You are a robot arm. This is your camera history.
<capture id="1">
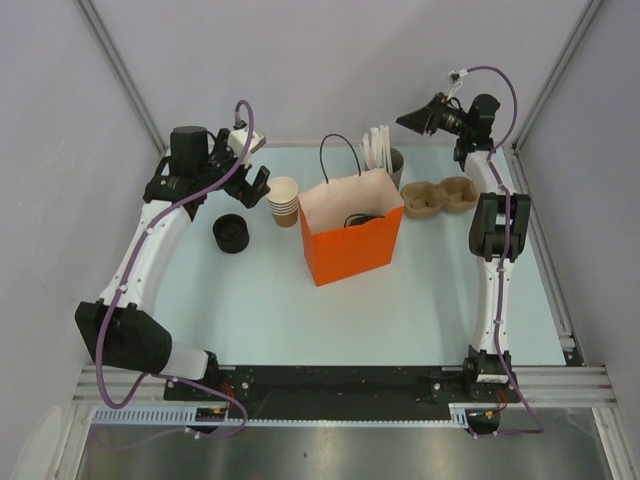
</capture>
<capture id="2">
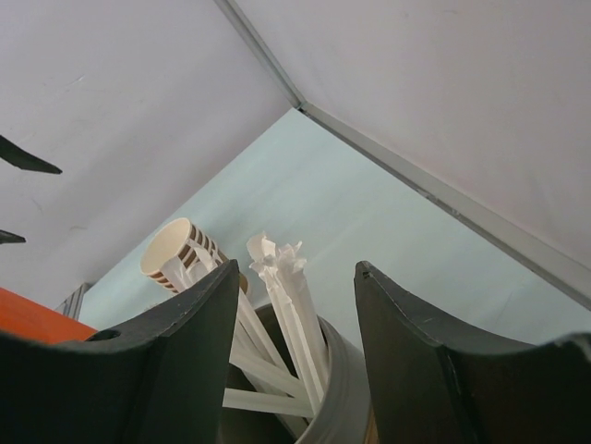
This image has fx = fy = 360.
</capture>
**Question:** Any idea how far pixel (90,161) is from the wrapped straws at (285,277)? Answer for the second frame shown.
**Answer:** about 80.3 centimetres

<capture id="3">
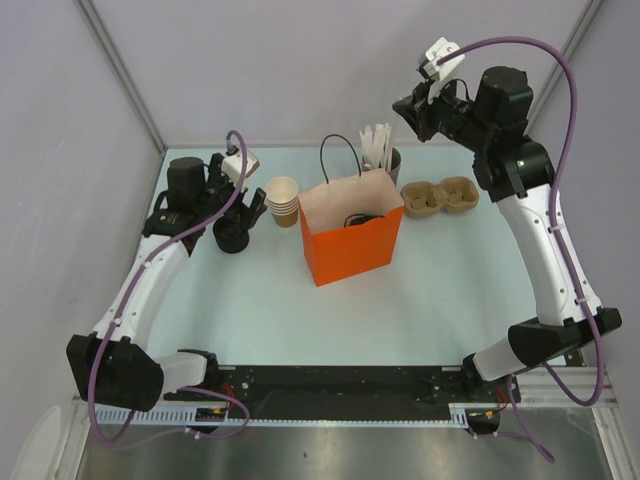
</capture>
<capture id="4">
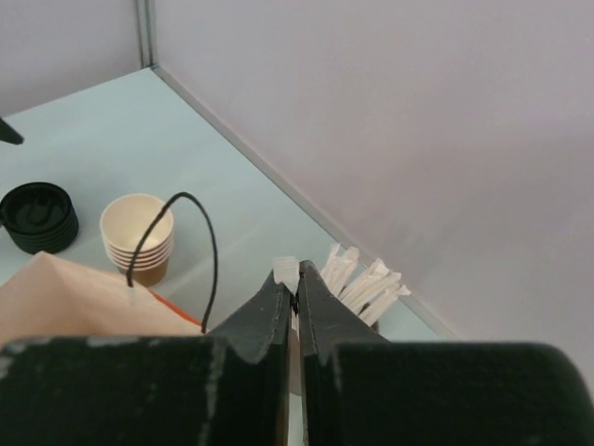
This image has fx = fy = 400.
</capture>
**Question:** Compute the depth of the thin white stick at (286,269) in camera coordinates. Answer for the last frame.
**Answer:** about 13.2 centimetres

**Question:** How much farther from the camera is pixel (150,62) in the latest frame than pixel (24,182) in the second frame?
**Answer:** 12.6 centimetres

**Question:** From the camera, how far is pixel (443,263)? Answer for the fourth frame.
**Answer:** about 62.9 centimetres

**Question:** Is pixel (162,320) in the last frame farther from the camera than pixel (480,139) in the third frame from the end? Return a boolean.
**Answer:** true

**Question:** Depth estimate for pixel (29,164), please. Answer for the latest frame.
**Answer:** about 68.3 centimetres

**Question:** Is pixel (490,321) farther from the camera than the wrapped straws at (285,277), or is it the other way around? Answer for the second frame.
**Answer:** pixel (490,321)

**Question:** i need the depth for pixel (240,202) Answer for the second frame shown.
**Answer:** about 72.0 centimetres

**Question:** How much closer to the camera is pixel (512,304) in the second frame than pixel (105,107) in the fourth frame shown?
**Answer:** 47.8 centimetres

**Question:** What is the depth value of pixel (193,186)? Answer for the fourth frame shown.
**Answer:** about 73.4 centimetres

